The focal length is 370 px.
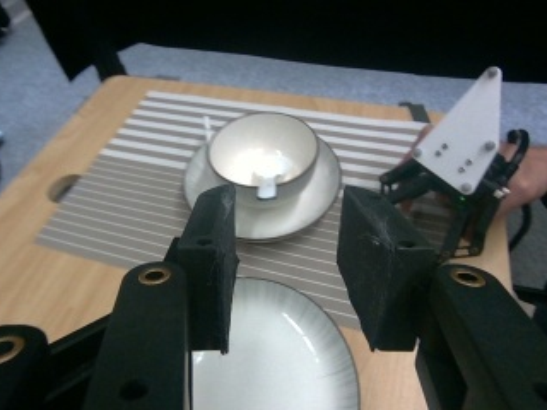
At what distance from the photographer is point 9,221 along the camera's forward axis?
1.439 ft

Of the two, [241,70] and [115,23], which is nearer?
[115,23]

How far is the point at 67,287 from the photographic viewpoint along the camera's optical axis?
378 millimetres

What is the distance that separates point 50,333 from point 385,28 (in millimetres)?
1278

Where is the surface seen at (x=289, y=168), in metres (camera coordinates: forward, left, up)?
(0.424, -0.018, 0.042)

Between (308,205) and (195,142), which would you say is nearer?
(308,205)

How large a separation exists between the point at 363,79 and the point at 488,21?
50.1 centimetres

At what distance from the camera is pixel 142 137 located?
20.50 inches

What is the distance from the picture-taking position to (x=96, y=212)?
43.9 centimetres

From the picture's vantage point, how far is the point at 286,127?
41.9cm

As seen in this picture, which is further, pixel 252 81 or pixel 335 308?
pixel 252 81

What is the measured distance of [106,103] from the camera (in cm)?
57.8

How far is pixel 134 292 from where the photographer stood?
0.064 meters

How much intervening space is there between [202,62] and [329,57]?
0.640m

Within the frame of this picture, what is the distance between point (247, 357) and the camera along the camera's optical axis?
0.318 meters

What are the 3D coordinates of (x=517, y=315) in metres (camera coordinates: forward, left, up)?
(0.062, -0.040, -0.018)

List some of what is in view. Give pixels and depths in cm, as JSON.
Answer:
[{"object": "white cup", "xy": [264, 154], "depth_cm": 43.1}, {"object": "plate", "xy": [277, 359], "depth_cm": 31.7}]

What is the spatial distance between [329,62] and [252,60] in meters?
0.439
